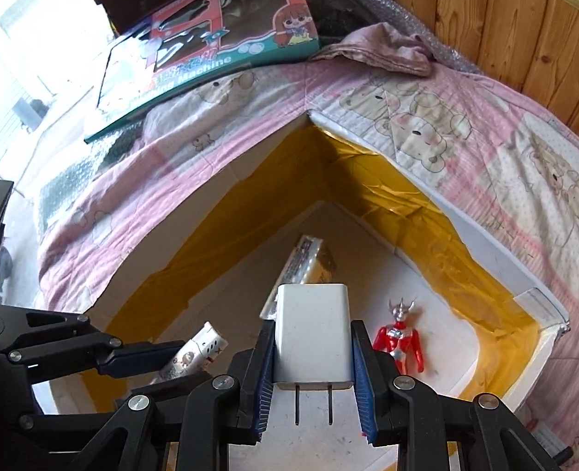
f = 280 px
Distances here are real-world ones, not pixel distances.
Q: How far is the point at (241, 332) from the point at (158, 172)?
A: 277 mm
Q: Say whether the point at (158, 172) sits closer to the lens than the point at (313, 111) does.
A: no
Q: What's the z-distance of the point at (437, 72) from the camera?
A: 372 mm
Q: Please give distance of the point at (437, 72) from the point at (350, 102).
A: 177 mm
Q: What's the straight distance from the point at (313, 111) over to the point at (410, 387)?
A: 186 mm
Q: What is the distance between the camera and the point at (241, 332)?
A: 255 mm
